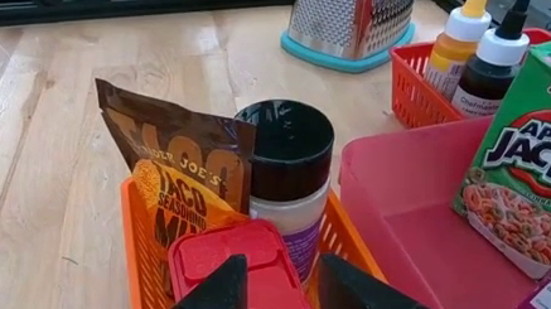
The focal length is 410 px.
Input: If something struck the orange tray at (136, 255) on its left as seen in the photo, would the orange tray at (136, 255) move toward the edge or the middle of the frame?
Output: The middle
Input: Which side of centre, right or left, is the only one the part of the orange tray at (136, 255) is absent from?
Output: Right
